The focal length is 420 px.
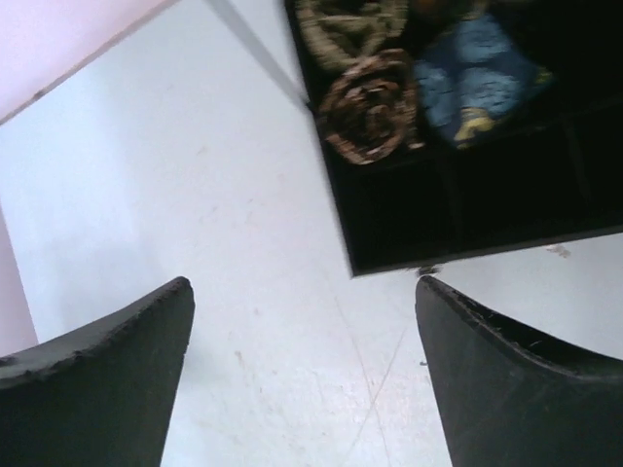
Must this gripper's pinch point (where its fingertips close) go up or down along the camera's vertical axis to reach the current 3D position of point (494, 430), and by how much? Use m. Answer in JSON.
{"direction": "down", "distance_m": 0.023}

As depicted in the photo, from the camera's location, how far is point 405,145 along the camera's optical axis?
0.33m

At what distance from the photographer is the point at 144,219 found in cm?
58.3

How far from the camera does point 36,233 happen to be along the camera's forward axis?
0.73 metres

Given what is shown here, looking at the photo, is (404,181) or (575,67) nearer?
(575,67)

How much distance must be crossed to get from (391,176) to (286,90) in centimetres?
16.3

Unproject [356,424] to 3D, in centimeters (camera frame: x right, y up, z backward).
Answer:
(5.0, -21.3, -46.6)

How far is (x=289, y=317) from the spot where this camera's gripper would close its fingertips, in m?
0.35

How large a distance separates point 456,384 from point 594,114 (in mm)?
241

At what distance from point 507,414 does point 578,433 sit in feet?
0.07

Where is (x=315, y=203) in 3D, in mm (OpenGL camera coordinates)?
(4, 32, -446)

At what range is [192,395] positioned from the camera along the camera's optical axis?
1.949 ft

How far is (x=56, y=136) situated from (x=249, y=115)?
1.262 feet

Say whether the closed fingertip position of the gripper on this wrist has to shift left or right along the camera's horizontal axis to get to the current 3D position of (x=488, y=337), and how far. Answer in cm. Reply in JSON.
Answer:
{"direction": "right", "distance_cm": 4.1}

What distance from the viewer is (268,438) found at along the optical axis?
0.54 metres

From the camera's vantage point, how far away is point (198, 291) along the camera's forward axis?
55.3 centimetres

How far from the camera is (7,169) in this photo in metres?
0.75

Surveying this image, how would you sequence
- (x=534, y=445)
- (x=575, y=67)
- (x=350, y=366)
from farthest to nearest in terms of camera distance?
(x=350, y=366), (x=575, y=67), (x=534, y=445)

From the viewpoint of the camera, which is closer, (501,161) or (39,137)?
(501,161)

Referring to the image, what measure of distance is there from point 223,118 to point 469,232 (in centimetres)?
31.0

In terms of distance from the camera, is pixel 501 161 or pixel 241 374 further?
pixel 241 374

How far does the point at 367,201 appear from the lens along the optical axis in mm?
373

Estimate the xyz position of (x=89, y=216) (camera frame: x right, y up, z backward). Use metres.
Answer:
(-0.348, 0.027, -0.646)

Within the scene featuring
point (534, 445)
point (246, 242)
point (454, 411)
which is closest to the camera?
point (534, 445)

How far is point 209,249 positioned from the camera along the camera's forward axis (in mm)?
532

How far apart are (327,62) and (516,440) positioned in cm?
30.7

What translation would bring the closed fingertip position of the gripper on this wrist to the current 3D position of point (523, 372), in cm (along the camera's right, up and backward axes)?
(4.1, -0.7, 7.4)
